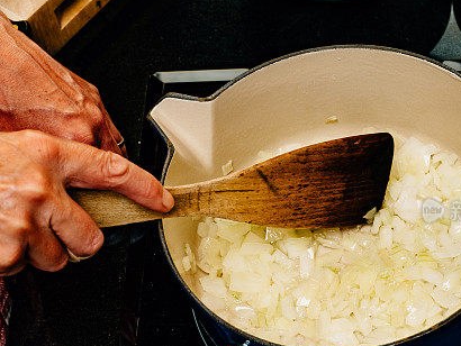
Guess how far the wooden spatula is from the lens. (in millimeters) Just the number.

646

